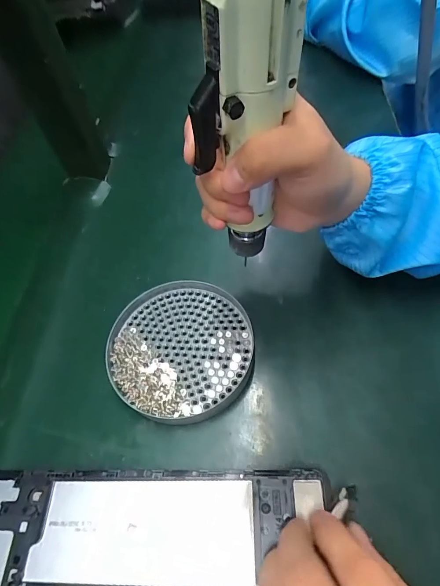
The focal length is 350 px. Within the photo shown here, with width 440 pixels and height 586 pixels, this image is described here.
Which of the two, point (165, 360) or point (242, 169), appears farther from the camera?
point (165, 360)

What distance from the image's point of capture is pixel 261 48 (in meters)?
0.148

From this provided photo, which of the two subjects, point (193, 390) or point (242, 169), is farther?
point (193, 390)

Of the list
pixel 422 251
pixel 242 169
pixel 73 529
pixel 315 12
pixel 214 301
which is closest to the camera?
pixel 242 169

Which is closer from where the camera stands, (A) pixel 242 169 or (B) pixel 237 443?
(A) pixel 242 169

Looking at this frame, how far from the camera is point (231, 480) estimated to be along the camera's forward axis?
22.4 cm

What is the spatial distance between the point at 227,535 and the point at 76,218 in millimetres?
338

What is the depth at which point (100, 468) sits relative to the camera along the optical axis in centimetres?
25.0

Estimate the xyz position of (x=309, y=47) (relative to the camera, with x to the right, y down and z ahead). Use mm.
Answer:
(142, -388, 560)

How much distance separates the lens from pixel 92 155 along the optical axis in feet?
1.323

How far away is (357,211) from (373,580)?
197 millimetres

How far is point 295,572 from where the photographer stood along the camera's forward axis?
16.0 centimetres

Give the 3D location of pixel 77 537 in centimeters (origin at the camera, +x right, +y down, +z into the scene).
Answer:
(-8.7, 14.9, 21.6)

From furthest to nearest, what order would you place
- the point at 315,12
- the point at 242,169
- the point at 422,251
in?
the point at 315,12 > the point at 422,251 > the point at 242,169

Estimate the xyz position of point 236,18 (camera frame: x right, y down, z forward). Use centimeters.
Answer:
(0.6, -10.7, 13.7)

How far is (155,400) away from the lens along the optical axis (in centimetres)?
25.8

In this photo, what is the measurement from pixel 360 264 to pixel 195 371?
0.154m

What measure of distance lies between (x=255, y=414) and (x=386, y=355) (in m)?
0.116

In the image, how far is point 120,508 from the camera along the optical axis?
8.78 inches

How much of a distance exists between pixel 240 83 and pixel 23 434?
27.6 cm

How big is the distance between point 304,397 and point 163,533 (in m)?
0.130

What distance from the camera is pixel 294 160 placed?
6.88 inches

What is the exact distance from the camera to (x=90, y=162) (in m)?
0.405
